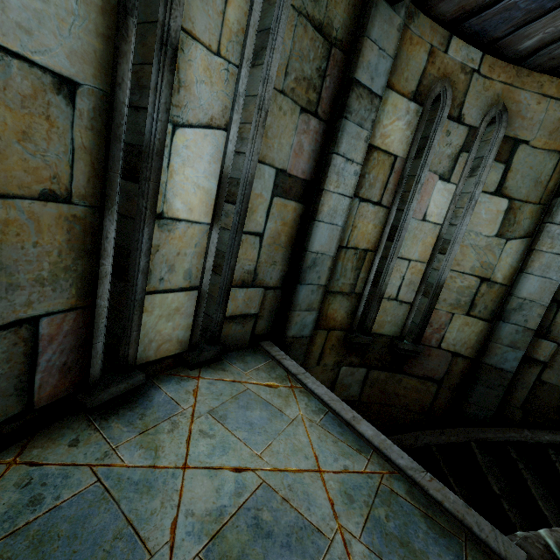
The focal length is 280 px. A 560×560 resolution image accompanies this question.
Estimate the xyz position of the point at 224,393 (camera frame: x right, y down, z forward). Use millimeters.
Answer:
(-507, 1034, 2555)

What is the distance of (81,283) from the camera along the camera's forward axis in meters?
1.73

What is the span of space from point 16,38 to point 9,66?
0.38ft

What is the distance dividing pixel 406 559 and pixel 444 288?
360 cm

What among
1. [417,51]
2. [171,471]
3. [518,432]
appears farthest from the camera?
[518,432]

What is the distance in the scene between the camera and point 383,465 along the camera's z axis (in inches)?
86.8

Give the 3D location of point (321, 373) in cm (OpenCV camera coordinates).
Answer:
(64, 145, 434)

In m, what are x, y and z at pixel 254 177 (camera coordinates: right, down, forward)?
(-0.24, -0.96, 2.60)

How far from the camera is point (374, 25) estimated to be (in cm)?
279

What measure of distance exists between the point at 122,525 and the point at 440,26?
17.4 ft

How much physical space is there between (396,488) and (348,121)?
336 centimetres

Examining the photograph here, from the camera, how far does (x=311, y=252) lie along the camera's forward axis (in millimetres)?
3342

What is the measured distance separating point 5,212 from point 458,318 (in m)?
5.25

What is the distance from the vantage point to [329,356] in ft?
14.1

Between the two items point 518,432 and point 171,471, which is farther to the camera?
point 518,432

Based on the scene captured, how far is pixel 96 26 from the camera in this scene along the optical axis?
139 centimetres

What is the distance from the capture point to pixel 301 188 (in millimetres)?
3092

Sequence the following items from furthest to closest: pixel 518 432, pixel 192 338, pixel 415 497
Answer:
1. pixel 518 432
2. pixel 192 338
3. pixel 415 497

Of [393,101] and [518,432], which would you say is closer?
[393,101]

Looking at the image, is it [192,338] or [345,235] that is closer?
[192,338]

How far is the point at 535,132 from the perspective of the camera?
378 cm

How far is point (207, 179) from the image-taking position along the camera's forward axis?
7.54 feet

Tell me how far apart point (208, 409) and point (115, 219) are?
1.62 metres
